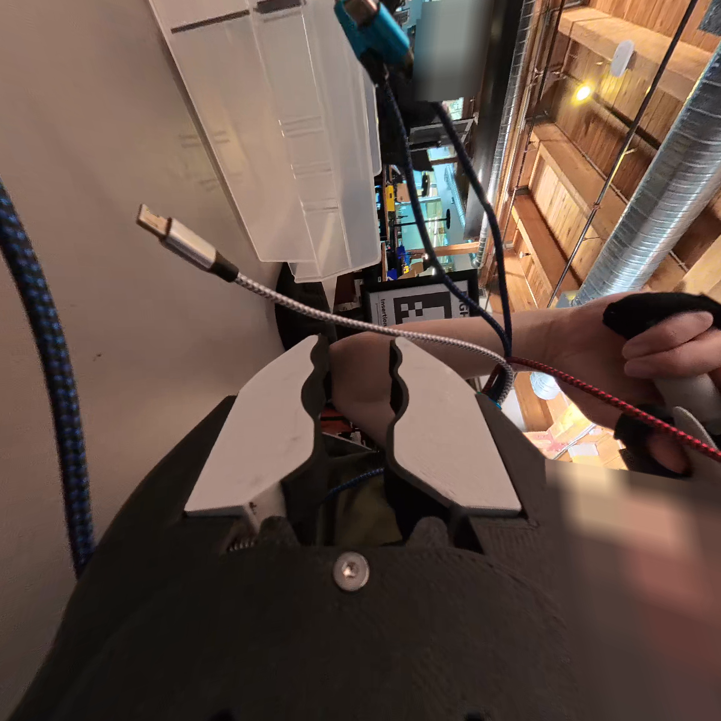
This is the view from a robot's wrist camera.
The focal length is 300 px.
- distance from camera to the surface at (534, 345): 24.2 cm
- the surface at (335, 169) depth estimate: 19.3 cm
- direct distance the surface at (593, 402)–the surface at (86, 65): 31.1 cm
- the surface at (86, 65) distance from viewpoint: 11.7 cm
